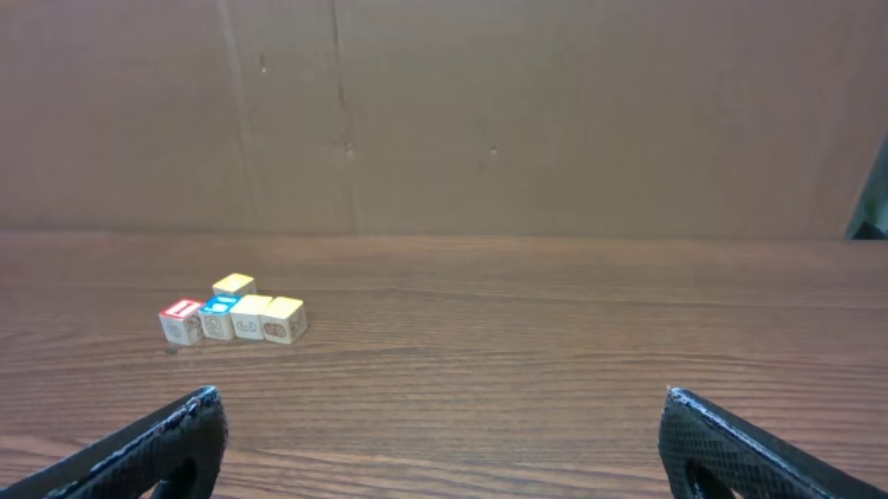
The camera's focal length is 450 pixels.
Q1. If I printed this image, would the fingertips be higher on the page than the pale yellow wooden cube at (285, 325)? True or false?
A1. false

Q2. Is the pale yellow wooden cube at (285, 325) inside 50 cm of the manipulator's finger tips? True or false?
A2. true

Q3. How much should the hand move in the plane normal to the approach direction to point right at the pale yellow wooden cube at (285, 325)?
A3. 14.3 cm to the left, 16.3 cm down

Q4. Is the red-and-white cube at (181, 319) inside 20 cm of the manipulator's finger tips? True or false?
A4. false

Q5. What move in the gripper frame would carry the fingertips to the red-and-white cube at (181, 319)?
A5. 24.0 cm to the left, 15.9 cm down, 27.3 cm forward

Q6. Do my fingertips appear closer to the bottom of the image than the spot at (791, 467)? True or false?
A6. false

